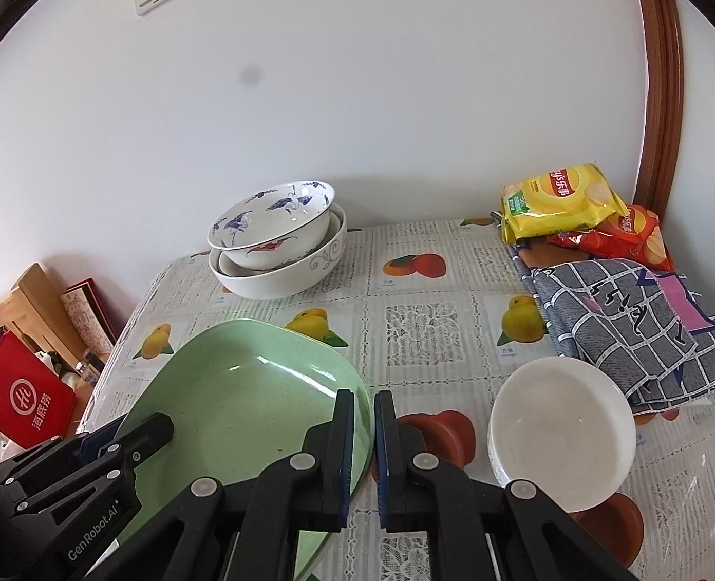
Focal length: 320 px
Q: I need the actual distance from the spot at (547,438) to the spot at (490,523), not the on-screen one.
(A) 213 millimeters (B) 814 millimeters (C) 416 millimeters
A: A
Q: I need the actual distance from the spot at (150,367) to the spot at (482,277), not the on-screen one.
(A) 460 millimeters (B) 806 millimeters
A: A
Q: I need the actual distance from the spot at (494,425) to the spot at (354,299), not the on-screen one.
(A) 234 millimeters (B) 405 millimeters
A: A
